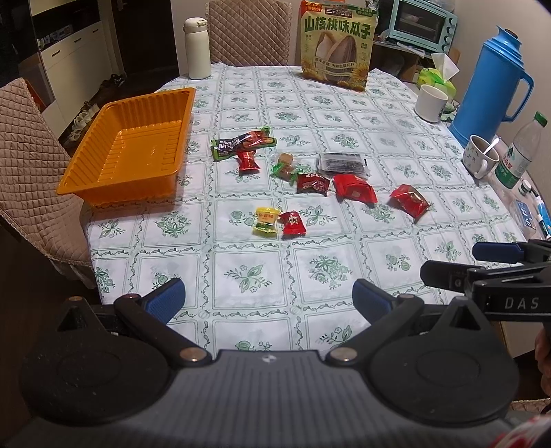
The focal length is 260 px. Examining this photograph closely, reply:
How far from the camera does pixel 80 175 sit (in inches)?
13.45

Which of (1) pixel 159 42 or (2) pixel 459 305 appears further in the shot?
(1) pixel 159 42

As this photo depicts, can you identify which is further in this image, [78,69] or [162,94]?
[78,69]

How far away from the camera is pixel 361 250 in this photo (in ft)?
1.060

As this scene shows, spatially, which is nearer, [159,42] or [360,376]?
[360,376]

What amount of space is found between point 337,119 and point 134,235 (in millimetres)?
461

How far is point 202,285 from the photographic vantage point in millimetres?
288

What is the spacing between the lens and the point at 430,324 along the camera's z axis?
75mm

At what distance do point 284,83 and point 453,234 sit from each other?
0.544 meters

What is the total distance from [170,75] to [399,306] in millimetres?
3062

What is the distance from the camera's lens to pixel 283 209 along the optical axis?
14.29 inches

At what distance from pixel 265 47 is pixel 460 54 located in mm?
1149

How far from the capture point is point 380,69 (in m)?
1.315

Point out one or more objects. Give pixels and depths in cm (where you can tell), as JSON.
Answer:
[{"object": "long green-and-red packet", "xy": [243, 141], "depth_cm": 42.2}, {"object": "white flask", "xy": [197, 48], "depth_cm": 57.1}, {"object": "empty orange tray", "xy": [103, 145], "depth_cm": 41.7}, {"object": "water bottle", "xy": [520, 151]}, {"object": "large sunflower-seed bag", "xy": [337, 44], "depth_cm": 53.5}, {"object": "blue thermos", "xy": [488, 86]}]

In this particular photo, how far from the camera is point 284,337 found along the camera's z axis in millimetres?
256

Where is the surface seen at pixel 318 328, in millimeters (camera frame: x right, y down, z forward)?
(55, 122, 262)

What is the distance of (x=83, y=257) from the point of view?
644 millimetres

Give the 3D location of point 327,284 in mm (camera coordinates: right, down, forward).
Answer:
(70, 80, 296)
